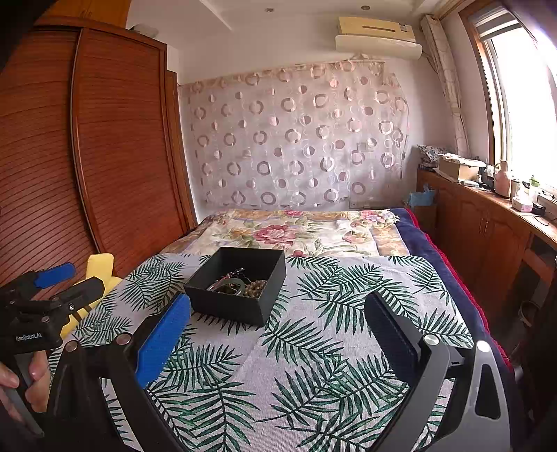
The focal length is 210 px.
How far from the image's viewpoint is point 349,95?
1649 mm

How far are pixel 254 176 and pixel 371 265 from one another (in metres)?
1.952

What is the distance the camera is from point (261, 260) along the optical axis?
37.9 centimetres

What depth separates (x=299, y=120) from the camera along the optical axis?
1856mm

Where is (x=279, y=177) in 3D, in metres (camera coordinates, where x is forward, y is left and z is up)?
(2.133, -0.015, 0.581)

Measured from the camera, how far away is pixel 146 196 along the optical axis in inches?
41.75

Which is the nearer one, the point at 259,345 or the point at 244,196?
the point at 259,345

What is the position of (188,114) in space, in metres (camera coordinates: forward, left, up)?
(1.971, 0.988, 1.343)

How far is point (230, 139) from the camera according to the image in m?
2.046

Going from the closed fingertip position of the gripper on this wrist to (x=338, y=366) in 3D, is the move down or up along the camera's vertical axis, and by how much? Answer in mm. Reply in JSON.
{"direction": "down", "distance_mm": 119}

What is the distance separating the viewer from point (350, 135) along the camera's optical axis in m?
1.822

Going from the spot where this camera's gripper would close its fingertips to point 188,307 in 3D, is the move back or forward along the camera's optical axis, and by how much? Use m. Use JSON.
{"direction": "back", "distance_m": 0.024}

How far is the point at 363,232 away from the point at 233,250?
0.949m

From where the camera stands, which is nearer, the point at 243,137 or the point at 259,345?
the point at 259,345

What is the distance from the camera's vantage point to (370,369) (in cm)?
19.6

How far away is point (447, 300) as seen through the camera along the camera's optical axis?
10.00 inches

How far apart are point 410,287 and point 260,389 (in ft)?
0.936

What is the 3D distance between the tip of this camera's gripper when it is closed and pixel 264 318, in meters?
0.173

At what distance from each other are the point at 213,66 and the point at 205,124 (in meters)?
0.703

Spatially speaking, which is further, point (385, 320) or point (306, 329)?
point (306, 329)

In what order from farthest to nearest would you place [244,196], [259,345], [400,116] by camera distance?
[244,196]
[400,116]
[259,345]

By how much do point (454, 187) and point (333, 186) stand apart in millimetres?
1193

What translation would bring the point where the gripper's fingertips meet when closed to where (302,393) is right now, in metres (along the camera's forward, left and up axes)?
(0.056, -0.026, -0.136)

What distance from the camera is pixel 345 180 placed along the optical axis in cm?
202.0

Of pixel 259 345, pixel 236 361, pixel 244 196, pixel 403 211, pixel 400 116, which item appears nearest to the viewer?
pixel 236 361

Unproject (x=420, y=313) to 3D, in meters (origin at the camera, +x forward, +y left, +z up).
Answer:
(0.254, -0.213, -0.118)

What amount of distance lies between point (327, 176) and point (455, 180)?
1229 millimetres
